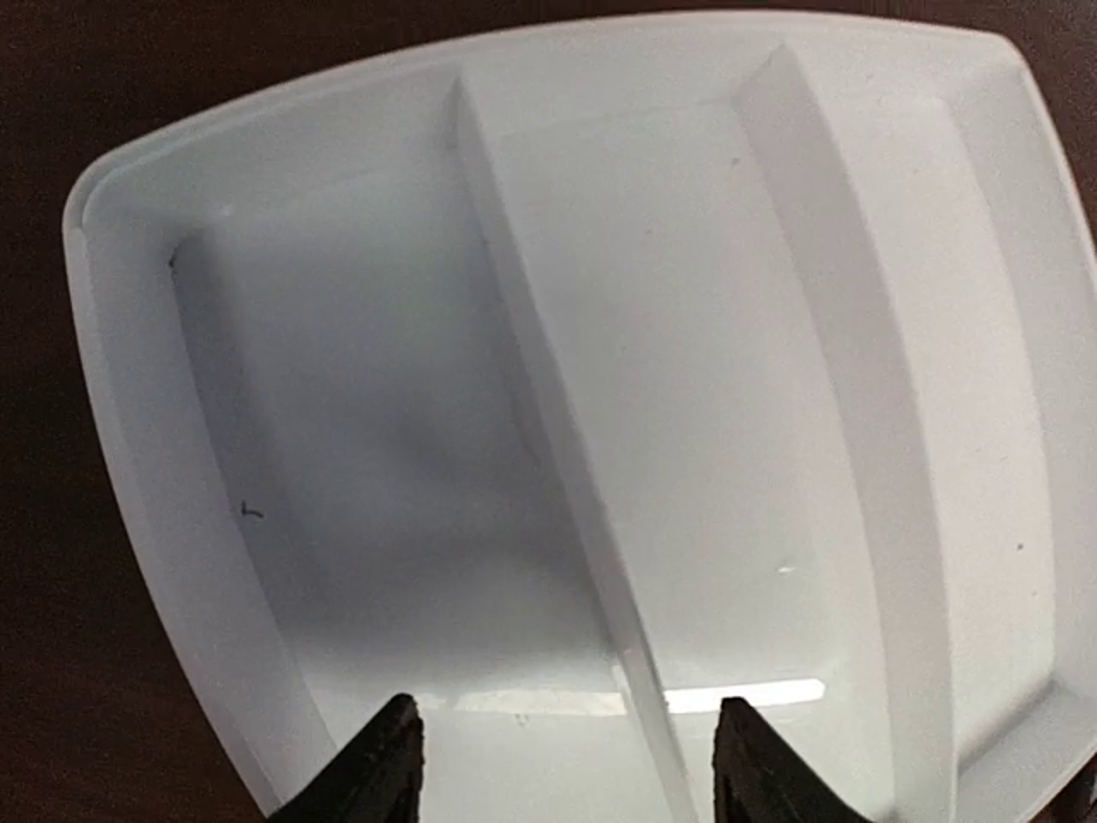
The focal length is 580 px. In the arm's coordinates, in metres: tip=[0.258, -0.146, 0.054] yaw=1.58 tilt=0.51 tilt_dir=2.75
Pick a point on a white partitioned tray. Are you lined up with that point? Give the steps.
White partitioned tray: pixel (585, 381)
Going straight down, the gripper lands at: (533, 650)
Offset right in the image ~ 0.012 m
Offset up in the image ~ 0.065 m
Image right, in the arm's axes = (cos(yaw), sin(yaw)) = (cos(1.58), sin(1.58)) = (-0.009, 1.000)
Image up, in the arm's axes = (-sin(yaw), cos(yaw)) = (-1.000, -0.009)
Move = offset right * image right + offset up * image up = 0.012 * (-0.009, 1.000) + 0.065 * (-1.000, -0.009) = (-0.065, 0.011) m
Goal = tip + move = (0.258, -0.146) + (-0.065, 0.011) = (0.193, -0.135) m
Length of the move = sqrt((-0.065)**2 + 0.011**2) = 0.066 m
Lined up (within 0.02 m)? 0.066 >= 0.02, so no
